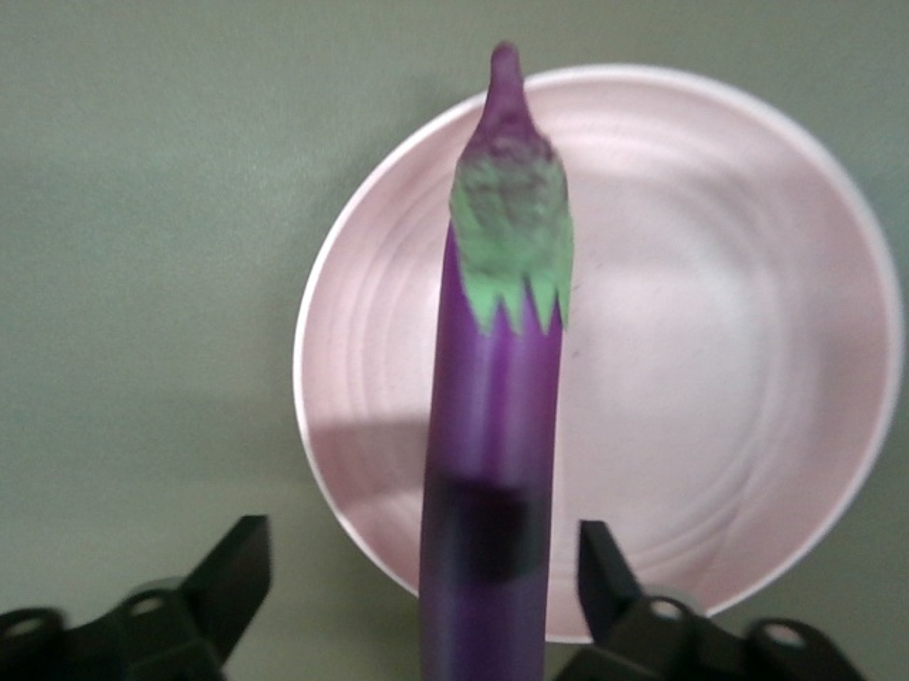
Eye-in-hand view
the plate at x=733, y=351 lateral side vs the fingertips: right
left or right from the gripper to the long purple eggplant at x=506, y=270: right
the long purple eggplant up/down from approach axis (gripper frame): up 8 cm
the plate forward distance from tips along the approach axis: 4 cm
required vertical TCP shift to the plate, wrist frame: up 6 cm
